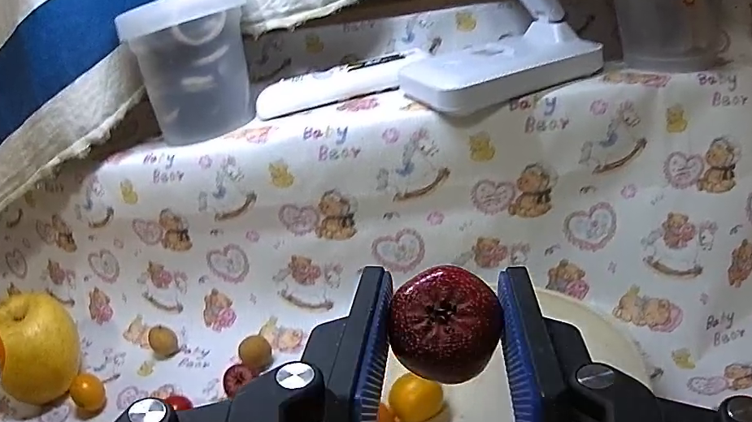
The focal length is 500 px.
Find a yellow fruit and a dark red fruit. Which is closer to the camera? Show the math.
Yellow fruit: at (415, 398), depth ≈ 23.8 cm
Dark red fruit: at (446, 320), depth ≈ 10.8 cm
Comparison: 10.8 < 23.8
Answer: dark red fruit
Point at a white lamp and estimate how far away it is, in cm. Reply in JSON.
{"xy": [487, 75], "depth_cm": 30.0}
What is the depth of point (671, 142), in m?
0.312
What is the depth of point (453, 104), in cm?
29.4
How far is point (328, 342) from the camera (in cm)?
9.1
